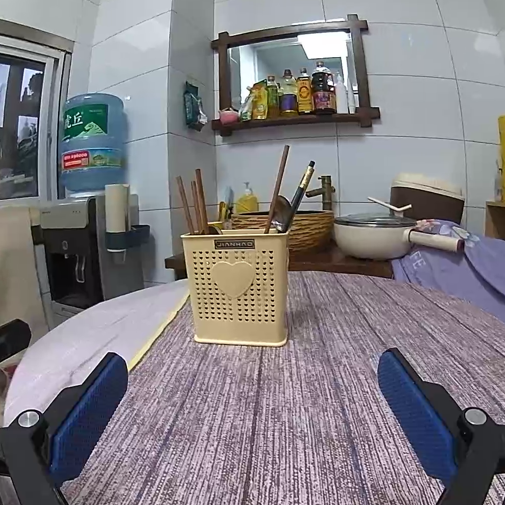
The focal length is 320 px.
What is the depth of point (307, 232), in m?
1.03
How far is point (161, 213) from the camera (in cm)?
118.3
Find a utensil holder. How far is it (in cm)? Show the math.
Pixel: (238, 270)
Opposite edges: (189, 286), (287, 288)
Span in pixels = √((287 − 189)² + (288 − 286)²) = 98 px
Physical span ≈ 13.3 cm
Depth = focal length × physical span / span in pixels = 320 × 13.3 / 98 = 43.4 cm
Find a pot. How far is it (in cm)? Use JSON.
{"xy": [362, 236], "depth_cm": 90.7}
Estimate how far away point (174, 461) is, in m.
0.21
